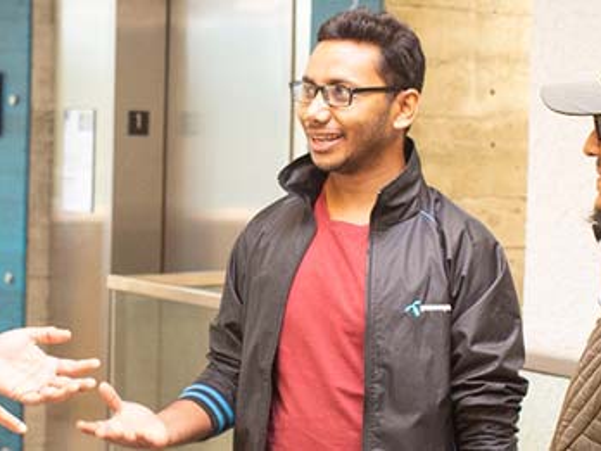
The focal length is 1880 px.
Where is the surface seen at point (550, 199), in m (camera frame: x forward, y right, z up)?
(4.65, 0.61, 0.06)

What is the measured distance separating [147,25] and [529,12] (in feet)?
5.28

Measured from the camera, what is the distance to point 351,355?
3.26 m

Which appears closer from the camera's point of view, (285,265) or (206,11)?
(285,265)

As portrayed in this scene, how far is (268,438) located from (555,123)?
1.60m

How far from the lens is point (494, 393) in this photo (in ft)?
10.6

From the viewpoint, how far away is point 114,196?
769cm

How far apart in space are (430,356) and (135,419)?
1.70 feet

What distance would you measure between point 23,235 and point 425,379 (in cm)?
517

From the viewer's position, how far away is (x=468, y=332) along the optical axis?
3234 millimetres

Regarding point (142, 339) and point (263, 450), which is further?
point (142, 339)

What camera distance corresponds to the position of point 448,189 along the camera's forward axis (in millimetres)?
6519

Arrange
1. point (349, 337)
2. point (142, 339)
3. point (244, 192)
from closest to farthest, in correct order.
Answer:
point (349, 337) < point (142, 339) < point (244, 192)

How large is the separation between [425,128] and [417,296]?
3.18 meters

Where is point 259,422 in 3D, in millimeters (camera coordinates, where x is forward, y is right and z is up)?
(3300, -71, -345)

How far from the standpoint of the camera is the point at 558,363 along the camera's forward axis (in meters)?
3.94

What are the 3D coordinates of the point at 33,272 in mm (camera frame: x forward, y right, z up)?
(8195, -1168, -205)

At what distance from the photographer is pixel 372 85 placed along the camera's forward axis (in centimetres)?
337

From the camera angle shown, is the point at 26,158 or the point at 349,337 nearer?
the point at 349,337

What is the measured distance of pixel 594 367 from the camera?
2479 millimetres

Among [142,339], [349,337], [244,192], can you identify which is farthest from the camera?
[244,192]

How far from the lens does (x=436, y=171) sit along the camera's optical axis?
6.44m

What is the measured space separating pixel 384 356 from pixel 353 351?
0.06 m
